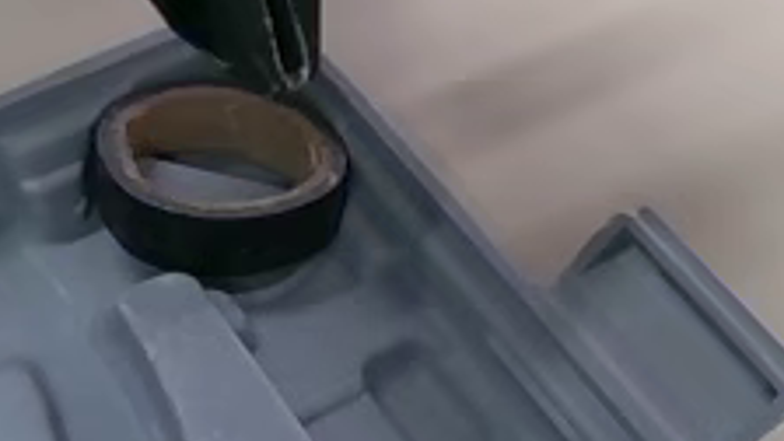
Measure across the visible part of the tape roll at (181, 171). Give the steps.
Physical span ≈ 4.5 cm
Edges: (88, 145), (341, 217)
Span in the image = √((341 - 88)² + (217 - 145)²) = 263 px
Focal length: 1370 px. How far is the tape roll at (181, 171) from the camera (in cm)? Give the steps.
Distance = focal length × physical span / span in the image = 1370 × 4.5 / 263 = 23.4 cm
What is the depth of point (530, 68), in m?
0.266
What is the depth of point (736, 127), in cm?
25.8
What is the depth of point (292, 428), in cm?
20.8
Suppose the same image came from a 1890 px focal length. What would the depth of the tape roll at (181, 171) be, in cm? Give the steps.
Distance = focal length × physical span / span in the image = 1890 × 4.5 / 263 = 32.3 cm
